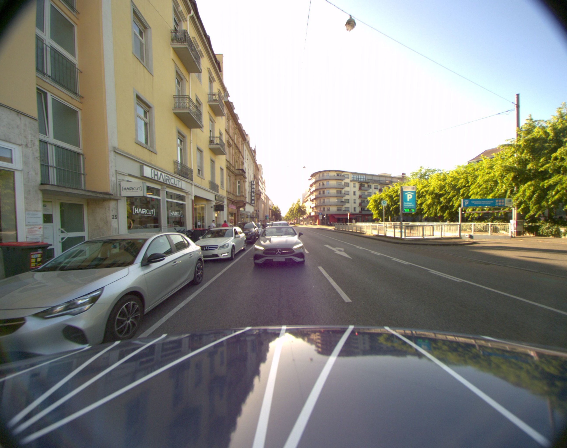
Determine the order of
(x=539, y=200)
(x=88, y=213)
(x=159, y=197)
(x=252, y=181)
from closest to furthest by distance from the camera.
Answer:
(x=88, y=213)
(x=159, y=197)
(x=539, y=200)
(x=252, y=181)

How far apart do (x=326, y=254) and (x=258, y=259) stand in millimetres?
4286

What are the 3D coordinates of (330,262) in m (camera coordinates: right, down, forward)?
(1.81, 1.44, 7.87)

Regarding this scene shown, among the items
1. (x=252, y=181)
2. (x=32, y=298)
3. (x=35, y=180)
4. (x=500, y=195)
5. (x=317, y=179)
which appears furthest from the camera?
(x=317, y=179)

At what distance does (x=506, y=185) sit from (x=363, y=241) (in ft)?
38.4

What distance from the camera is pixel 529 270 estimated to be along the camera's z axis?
661cm

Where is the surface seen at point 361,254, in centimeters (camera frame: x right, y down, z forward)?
(374, 137, 977)

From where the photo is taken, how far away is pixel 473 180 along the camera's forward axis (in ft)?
65.5

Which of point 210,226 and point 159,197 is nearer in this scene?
point 159,197

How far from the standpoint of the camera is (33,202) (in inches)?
210

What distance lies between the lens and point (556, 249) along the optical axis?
9.69m

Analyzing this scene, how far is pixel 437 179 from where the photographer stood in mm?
26207

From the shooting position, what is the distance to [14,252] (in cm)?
452

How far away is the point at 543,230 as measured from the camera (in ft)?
45.7

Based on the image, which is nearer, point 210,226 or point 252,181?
point 210,226

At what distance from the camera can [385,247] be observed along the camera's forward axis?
11.9m

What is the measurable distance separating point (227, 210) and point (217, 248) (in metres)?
16.5

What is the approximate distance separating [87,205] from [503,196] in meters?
26.6

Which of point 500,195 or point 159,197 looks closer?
point 159,197

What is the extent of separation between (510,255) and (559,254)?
5.21 feet

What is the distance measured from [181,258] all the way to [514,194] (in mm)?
22959

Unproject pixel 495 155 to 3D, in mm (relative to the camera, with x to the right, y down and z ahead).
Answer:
(19729, -6635, 18623)

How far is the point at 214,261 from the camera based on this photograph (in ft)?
25.7
